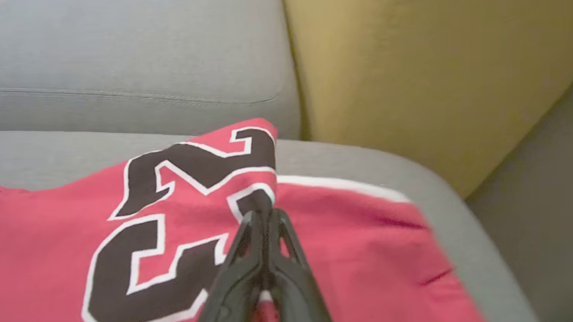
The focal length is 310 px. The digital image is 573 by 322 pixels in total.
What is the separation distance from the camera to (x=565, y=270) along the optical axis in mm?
435

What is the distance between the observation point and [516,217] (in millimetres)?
494

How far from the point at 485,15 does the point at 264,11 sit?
1.280 feet

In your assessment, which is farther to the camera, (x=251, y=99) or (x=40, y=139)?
(x=251, y=99)

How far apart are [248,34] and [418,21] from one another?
0.27 metres

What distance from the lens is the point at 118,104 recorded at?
38.4 cm

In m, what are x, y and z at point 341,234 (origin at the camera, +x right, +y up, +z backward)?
(0.034, -0.046, -0.188)

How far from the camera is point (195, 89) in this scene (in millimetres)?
405

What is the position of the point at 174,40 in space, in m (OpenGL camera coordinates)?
(-0.163, 0.175, -0.451)

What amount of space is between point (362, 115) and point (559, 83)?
9.21 inches

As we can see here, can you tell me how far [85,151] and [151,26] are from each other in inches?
11.21

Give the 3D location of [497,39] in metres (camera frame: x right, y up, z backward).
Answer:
(0.220, 0.126, -0.344)

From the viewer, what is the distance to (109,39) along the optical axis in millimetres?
430

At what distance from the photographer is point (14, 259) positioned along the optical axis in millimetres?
146

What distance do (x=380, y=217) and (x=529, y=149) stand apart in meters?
0.41

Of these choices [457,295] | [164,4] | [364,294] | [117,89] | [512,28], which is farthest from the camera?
[164,4]

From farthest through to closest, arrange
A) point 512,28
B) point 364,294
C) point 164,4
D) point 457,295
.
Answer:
point 164,4, point 512,28, point 457,295, point 364,294

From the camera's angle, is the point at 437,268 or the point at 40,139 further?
the point at 40,139

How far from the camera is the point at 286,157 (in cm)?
29.8

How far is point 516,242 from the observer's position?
49.3 cm

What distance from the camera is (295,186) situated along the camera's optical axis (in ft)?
0.66

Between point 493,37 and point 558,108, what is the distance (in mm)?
190

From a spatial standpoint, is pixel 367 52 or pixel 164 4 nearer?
pixel 367 52
